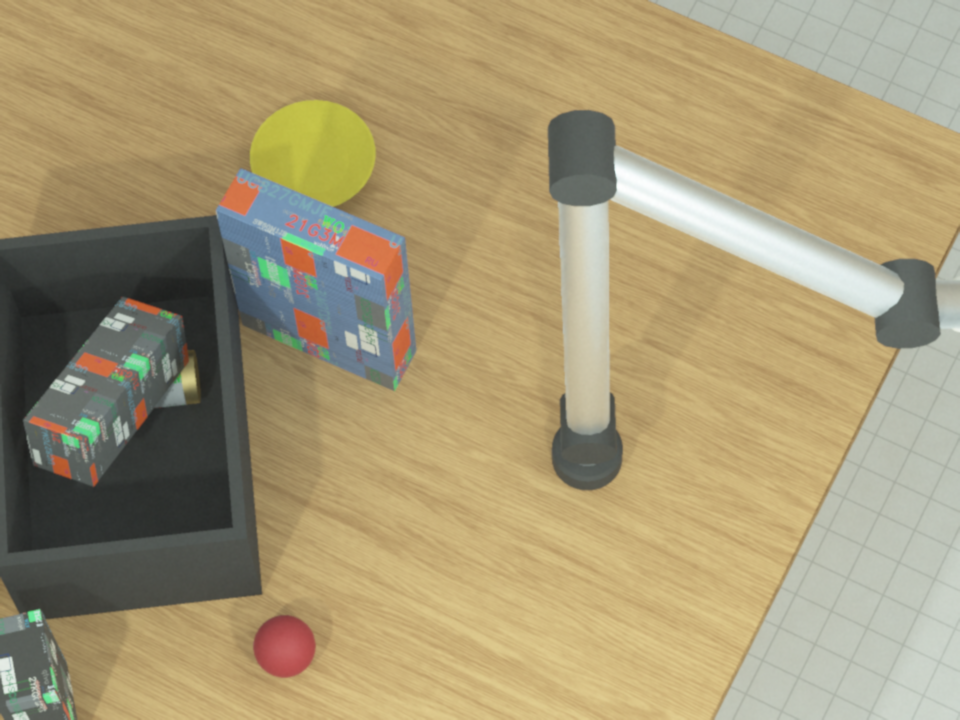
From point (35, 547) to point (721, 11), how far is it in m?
1.471

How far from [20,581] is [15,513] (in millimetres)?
84

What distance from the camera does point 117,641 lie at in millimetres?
2960

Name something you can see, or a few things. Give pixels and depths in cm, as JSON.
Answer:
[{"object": "ball", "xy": [284, 646], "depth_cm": 288.5}, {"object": "box", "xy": [319, 278], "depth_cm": 289.3}]

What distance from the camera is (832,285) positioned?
98.27 inches

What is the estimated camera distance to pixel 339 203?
3154mm

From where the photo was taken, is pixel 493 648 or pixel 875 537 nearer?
pixel 493 648

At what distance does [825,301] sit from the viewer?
10.210ft

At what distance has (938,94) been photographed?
3.915 meters

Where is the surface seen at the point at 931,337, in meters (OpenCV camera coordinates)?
(0.418, -0.021, 2.537)

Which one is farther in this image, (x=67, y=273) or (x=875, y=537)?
(x=875, y=537)

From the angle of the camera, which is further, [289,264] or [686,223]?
[289,264]

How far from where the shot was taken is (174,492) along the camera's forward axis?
3028 mm

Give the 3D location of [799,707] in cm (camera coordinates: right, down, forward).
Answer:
(41.2, 44.9, 353.8)

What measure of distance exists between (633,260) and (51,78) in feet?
2.393

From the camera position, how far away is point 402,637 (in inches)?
116.32

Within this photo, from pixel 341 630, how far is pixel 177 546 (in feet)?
0.769

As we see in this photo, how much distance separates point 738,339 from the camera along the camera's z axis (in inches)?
121.83
